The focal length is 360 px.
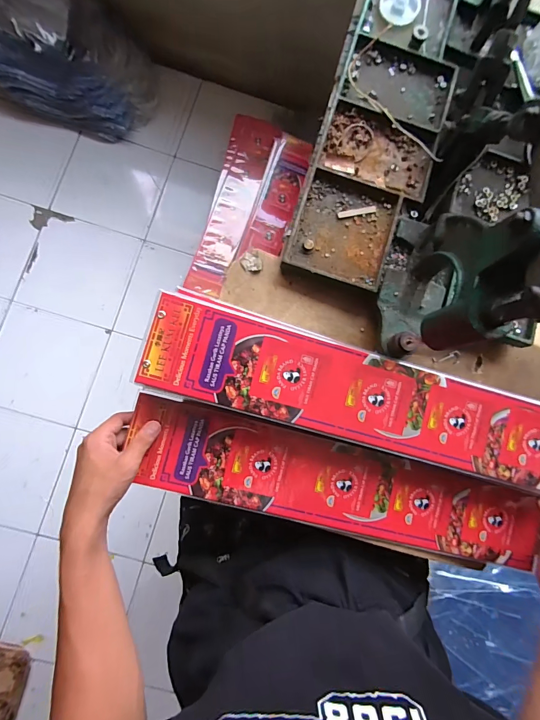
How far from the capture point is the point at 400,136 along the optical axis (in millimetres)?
513

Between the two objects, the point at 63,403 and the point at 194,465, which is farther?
the point at 63,403

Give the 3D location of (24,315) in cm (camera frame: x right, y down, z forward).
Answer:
(-79.3, -14.6, 116.2)

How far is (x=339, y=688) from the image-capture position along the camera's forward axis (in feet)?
0.831

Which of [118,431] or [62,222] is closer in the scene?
[118,431]

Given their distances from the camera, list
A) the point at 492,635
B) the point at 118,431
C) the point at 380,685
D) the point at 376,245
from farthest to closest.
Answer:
the point at 492,635 → the point at 376,245 → the point at 118,431 → the point at 380,685

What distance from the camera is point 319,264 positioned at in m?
0.483

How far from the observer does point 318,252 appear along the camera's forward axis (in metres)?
0.485

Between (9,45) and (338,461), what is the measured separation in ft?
5.475

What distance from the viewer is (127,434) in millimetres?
449

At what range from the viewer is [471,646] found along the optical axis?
1.157 metres

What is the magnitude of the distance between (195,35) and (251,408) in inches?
54.62

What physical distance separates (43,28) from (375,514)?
176.5 cm

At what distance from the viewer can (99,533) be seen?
1.256ft

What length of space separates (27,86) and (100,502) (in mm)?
1482

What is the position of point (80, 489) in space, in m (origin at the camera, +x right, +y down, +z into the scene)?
(-0.202, 0.138, 0.386)

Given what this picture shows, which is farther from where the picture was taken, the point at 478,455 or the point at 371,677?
the point at 478,455

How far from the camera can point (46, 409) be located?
46.22 inches

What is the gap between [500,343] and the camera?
1.674 ft

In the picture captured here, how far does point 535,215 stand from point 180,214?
119.8 centimetres

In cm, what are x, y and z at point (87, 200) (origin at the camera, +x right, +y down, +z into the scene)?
(-63.0, -55.2, 123.6)

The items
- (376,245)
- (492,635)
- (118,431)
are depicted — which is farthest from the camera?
(492,635)

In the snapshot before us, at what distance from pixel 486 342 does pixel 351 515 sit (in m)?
0.303
